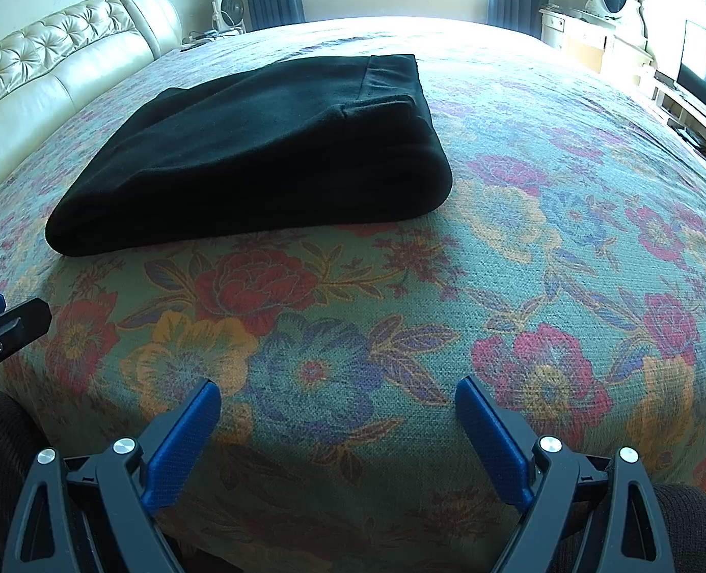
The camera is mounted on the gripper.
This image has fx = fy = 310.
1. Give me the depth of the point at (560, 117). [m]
0.282m from the camera.
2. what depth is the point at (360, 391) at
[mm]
It's about 107mm away.
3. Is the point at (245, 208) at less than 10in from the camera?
Yes.
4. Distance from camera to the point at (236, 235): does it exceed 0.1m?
Yes.
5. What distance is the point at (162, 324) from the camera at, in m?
About 0.121m.
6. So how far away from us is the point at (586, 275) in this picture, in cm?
Roughly 13.9cm from the viewpoint.
